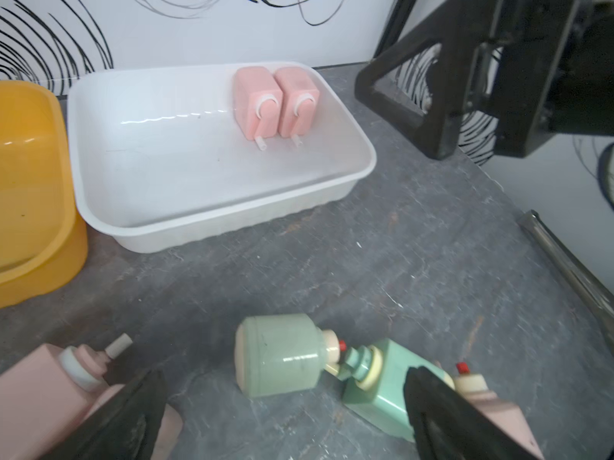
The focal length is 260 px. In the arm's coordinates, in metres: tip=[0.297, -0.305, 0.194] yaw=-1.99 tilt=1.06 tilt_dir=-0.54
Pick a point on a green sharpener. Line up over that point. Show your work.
Green sharpener: at (283, 354)
Spot straight below the gripper: (251, 393)
Gap right in the image ≈ 0.022 m
Gap up in the image ≈ 0.023 m
Image right, in the arm's axes = (cos(yaw), sin(yaw)) = (cos(-1.99), sin(-1.99)) = (-0.407, -0.913)
Image up, in the arm's axes = (-sin(yaw), cos(yaw)) = (0.913, -0.407)
Move = gap right × image right + gap up × image up = 0.022 × (-0.407, -0.913) + 0.023 × (0.913, -0.407) = (0.012, -0.029) m
New position = tip + move = (0.297, -0.305) + (0.012, -0.029) = (0.309, -0.334) m
Distance to move = √(0.012² + (-0.029)²) = 0.031 m
Lined up to begin with (within 0.02 m)? 0.031 ≥ 0.02, so no
